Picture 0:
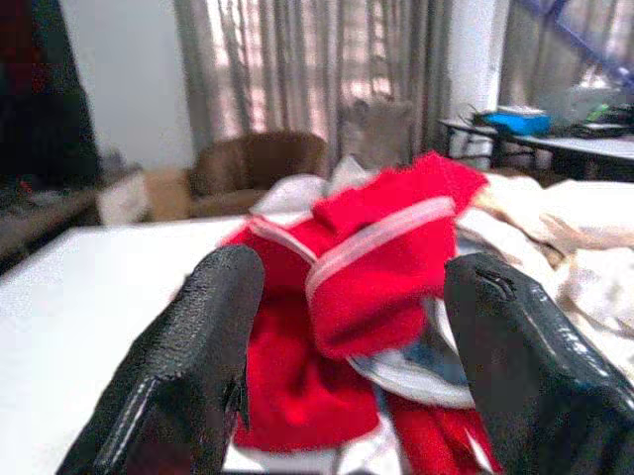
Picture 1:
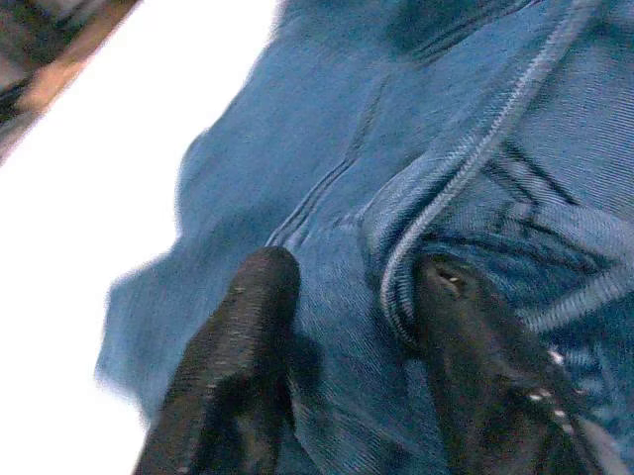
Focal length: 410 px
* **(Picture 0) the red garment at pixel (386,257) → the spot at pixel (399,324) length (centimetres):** 4.4
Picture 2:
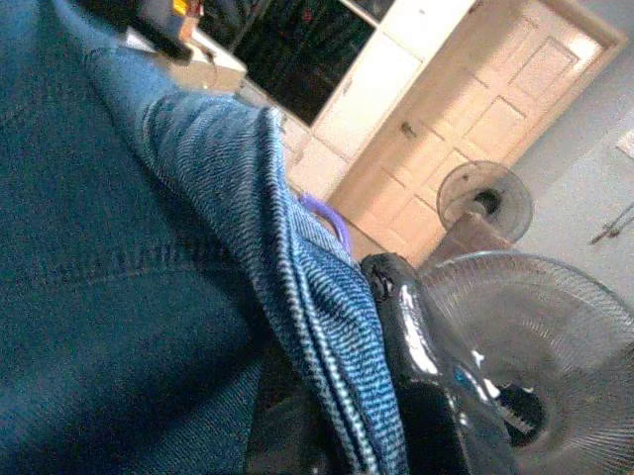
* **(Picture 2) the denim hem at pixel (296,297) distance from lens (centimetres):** 6.0
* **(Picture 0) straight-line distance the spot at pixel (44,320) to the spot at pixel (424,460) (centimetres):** 45.4
